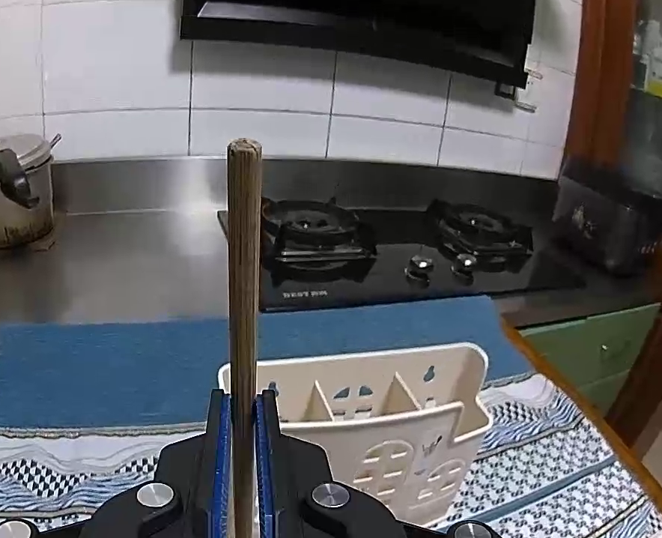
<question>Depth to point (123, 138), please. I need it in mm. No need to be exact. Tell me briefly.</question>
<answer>Depth: 898 millimeters.</answer>
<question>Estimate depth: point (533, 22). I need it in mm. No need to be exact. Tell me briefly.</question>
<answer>Somewhere near 1126 millimeters.</answer>
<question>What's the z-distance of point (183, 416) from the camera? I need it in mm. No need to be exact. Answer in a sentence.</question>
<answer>The camera is 414 millimeters from point (183, 416).</answer>
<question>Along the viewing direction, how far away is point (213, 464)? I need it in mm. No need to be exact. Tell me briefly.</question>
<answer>About 85 millimeters from the camera.</answer>
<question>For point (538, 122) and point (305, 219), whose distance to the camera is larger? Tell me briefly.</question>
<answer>Probably point (538, 122).</answer>
